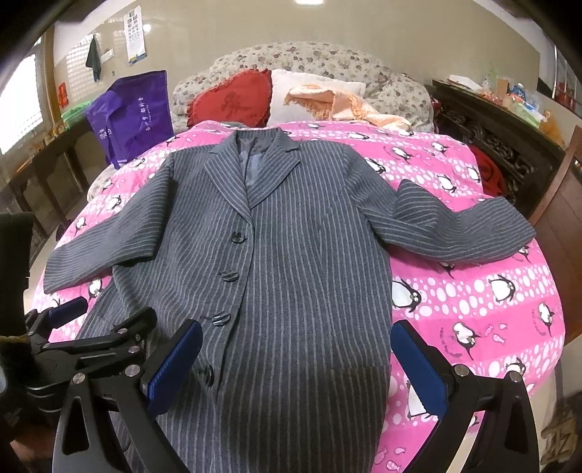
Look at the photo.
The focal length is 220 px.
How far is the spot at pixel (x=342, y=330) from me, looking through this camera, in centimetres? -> 22cm.
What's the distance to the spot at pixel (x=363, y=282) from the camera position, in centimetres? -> 26cm.
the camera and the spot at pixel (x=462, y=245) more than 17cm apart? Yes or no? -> Yes.
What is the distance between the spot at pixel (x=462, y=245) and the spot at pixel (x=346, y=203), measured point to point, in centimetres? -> 20cm.
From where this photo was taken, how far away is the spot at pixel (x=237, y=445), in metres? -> 0.13m.
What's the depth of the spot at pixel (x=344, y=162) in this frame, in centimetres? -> 37cm.
